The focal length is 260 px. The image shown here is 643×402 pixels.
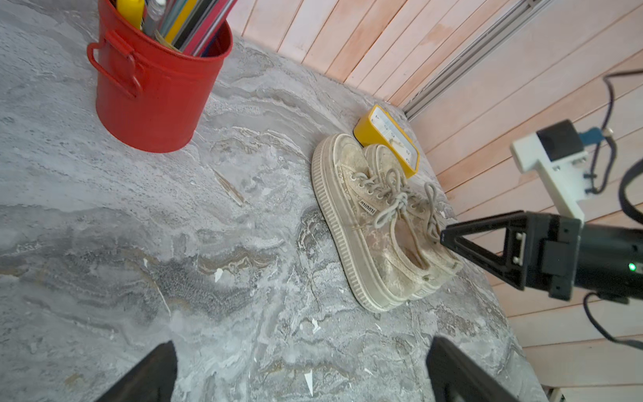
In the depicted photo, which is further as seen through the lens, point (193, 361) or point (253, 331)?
point (253, 331)

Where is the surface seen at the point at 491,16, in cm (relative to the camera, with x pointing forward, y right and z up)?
(63.6, 38.7, 39.6)

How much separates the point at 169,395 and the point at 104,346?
0.134 m

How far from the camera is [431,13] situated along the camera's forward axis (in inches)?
22.59

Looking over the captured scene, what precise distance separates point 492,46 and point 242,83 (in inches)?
24.83

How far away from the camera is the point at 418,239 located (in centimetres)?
37.5

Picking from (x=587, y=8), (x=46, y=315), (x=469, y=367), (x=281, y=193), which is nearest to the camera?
(x=469, y=367)

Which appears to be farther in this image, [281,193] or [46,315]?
[281,193]

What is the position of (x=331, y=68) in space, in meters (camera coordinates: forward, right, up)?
(0.601, 0.019, 0.282)

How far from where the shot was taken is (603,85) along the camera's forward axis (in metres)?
0.563

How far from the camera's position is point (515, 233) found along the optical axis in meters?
0.267

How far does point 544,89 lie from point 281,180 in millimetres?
644

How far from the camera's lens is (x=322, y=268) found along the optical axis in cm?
32.4

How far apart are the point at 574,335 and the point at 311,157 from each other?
65.2cm

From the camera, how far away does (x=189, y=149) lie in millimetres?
280

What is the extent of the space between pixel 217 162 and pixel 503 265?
315mm

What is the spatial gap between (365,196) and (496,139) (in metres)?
0.503

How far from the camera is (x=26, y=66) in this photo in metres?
0.214

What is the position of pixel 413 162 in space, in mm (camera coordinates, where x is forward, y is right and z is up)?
(541, 180, 72)

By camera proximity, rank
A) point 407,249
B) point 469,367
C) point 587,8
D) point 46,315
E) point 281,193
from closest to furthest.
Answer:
point 469,367 < point 46,315 < point 281,193 < point 407,249 < point 587,8

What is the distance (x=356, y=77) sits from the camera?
652mm

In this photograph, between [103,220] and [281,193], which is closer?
[103,220]

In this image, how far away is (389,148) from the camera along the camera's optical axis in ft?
1.669
